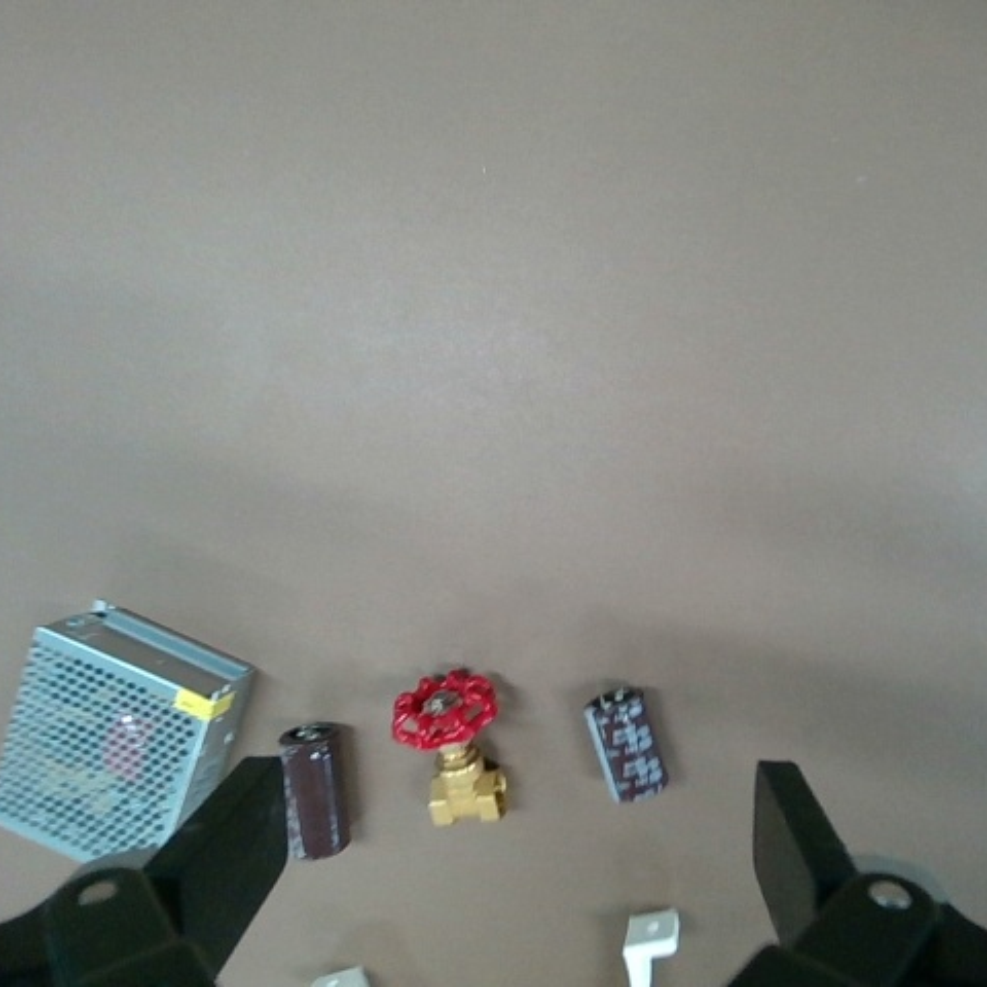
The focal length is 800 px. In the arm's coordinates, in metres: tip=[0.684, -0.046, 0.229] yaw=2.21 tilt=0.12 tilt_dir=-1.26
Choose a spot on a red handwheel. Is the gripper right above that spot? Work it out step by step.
Red handwheel: pixel (453, 733)
Where the gripper would land: (603, 603)
Offset right in the picture ≈ -0.066 m
Offset up in the picture ≈ -0.052 m
Picture right, in the arm's axes = (cos(yaw), sin(yaw)) = (cos(2.21), sin(2.21)) = (-0.597, 0.803)
Picture up, in the arm's axes = (-sin(yaw), cos(yaw)) = (-0.803, -0.597)
Move = offset right × picture right + offset up × picture up = -0.066 × (-0.597, 0.803) + (-0.052) × (-0.803, -0.597) = (0.081, -0.022) m
New position = tip + move = (0.684, -0.046) + (0.081, -0.022) = (0.765, -0.068) m
Length of the move = √(0.081² + (-0.022)²) = 0.084 m
Lined up (within 0.02 m)? 0.084 ≥ 0.02, so no
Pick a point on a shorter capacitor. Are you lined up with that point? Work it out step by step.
Shorter capacitor: pixel (628, 743)
Where the gripper would land: (603, 603)
Offset right in the picture ≈ 0.013 m
Offset up in the picture ≈ -0.062 m
Picture right, in the arm's axes = (cos(yaw), sin(yaw)) = (cos(2.21), sin(2.21)) = (-0.597, 0.803)
Picture up, in the arm's axes = (-sin(yaw), cos(yaw)) = (-0.803, -0.597)
Move = offset right × picture right + offset up × picture up = 0.013 × (-0.597, 0.803) + (-0.062) × (-0.803, -0.597) = (0.042, 0.047) m
New position = tip + move = (0.684, -0.046) + (0.042, 0.047) = (0.726, 0.001) m
Length of the move = √(0.042² + 0.047²) = 0.063 m
Lined up (within 0.02 m)? 0.063 ≥ 0.02, so no
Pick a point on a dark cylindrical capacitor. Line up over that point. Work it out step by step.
Dark cylindrical capacitor: pixel (315, 788)
Where the gripper would land: (603, 603)
Offset right in the picture ≈ -0.145 m
Offset up in the picture ≈ -0.091 m
Picture right, in the arm's axes = (cos(yaw), sin(yaw)) = (cos(2.21), sin(2.21)) = (-0.597, 0.803)
Picture up, in the arm's axes = (-sin(yaw), cos(yaw)) = (-0.803, -0.597)
Move = offset right × picture right + offset up × picture up = -0.145 × (-0.597, 0.803) + (-0.091) × (-0.803, -0.597) = (0.160, -0.062) m
New position = tip + move = (0.684, -0.046) + (0.160, -0.062) = (0.844, -0.108) m
Length of the move = √(0.160² + (-0.062)²) = 0.172 m
Lined up to begin with (within 0.02 m)? 0.172 ≥ 0.02, so no
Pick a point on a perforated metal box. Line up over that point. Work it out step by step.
Perforated metal box: pixel (112, 735)
Where the gripper would land: (603, 603)
Offset right in the picture ≈ -0.244 m
Offset up in the picture ≈ -0.062 m
Picture right, in the arm's axes = (cos(yaw), sin(yaw)) = (cos(2.21), sin(2.21)) = (-0.597, 0.803)
Picture up, in the arm's axes = (-sin(yaw), cos(yaw)) = (-0.803, -0.597)
Move = offset right × picture right + offset up × picture up = -0.244 × (-0.597, 0.803) + (-0.062) × (-0.803, -0.597) = (0.195, -0.159) m
New position = tip + move = (0.684, -0.046) + (0.195, -0.159) = (0.879, -0.205) m
Length of the move = √(0.195² + (-0.159)²) = 0.252 m
Lined up to begin with (within 0.02 m)? 0.252 ≥ 0.02, so no
